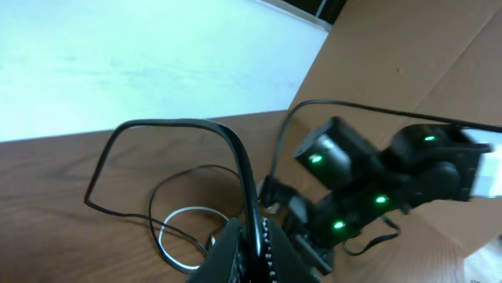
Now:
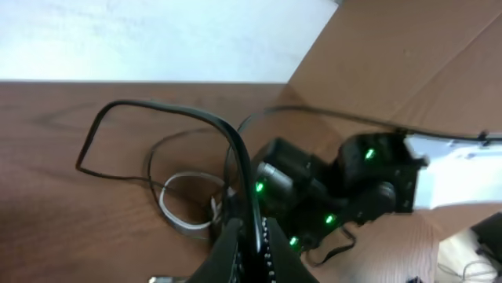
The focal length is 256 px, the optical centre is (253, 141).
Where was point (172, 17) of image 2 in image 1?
[171, 65]
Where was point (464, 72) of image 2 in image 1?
[459, 84]
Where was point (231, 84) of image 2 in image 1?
[233, 117]
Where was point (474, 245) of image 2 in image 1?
out of view
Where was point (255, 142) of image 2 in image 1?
[260, 173]
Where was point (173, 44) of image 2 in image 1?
[174, 88]
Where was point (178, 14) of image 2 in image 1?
[177, 61]
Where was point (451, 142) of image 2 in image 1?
moved
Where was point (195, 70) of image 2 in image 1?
[197, 109]
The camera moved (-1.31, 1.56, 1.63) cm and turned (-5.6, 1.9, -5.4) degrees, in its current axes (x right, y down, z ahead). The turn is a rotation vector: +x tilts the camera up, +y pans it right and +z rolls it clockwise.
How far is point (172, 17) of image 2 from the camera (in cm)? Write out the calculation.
Same point in image 1: (171, 65)
Lens distortion: small
Corrected for the turn = (171, 65) rotated by (5.6, -1.9, 5.4) degrees = (167, 28)
Shift in y = 28 - 17 = 11 px
Pixels from centre = 28 - 141 = -113 px
Depth = (focal length * move down - pixels from centre * move ahead) / shift = (256 * 1.56 - (-113) * 1.63) / 11 = (399.36 - (-184.19)) / 11 = 583.55 / 11 = 53.0 cm
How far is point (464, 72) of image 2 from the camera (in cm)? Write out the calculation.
Same point in image 1: (459, 84)
Lens distortion: small
Corrected for the turn = (459, 84) rotated by (5.6, -1.9, 5.4) degrees = (455, 78)
Shift in x = 455 - 464 = -9 px, too small to triangulate
Depth by eye: about 74.8 cm
